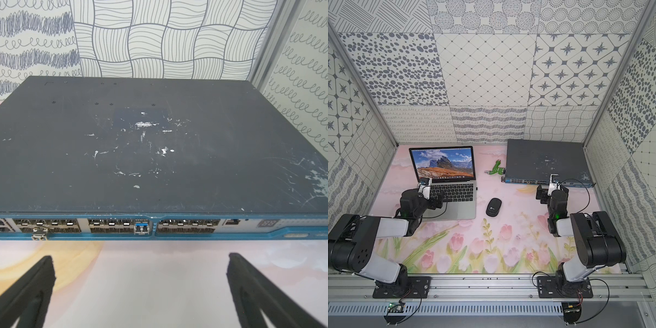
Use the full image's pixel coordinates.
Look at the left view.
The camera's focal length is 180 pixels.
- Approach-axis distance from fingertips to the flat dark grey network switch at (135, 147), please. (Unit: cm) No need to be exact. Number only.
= 15
